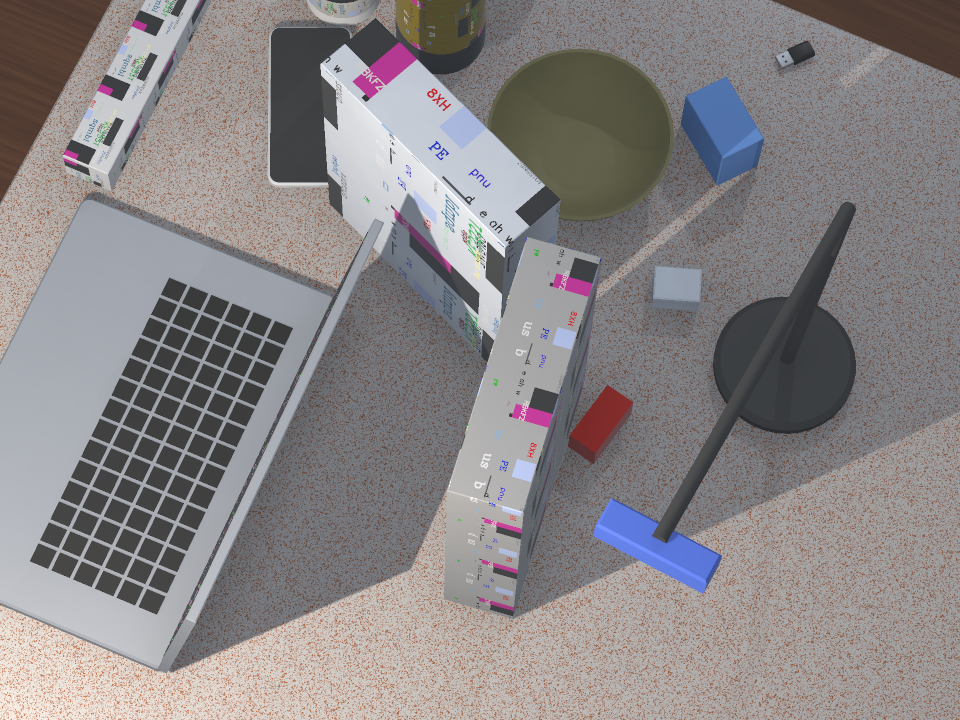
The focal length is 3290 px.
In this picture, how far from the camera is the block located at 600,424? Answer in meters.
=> Approx. 2.65 m
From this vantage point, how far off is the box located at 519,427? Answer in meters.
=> Approx. 2.37 m
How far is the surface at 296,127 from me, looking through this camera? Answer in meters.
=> Approx. 2.75 m
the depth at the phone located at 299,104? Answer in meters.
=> Approx. 2.76 m
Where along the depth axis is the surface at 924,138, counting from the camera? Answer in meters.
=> Approx. 2.77 m
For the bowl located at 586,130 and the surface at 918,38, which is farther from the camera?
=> The surface at 918,38
